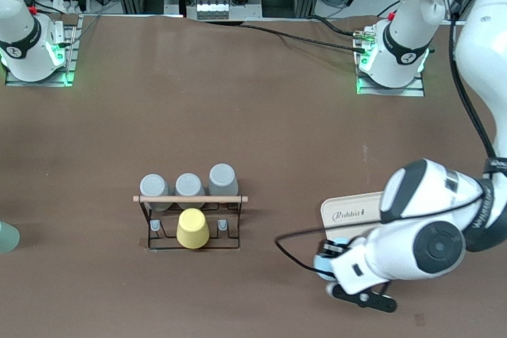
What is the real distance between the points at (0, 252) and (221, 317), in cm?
58.2
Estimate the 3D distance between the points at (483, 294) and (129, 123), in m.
1.028
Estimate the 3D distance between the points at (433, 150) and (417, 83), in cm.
22.6
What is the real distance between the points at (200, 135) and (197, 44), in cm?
31.2
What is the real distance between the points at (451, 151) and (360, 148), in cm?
25.1
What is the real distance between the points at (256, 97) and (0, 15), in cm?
68.8
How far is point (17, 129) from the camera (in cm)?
122.1
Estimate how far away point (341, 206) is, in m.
1.139
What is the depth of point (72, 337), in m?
1.034
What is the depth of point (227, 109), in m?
1.230
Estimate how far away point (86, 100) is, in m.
1.251
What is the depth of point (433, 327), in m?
1.041
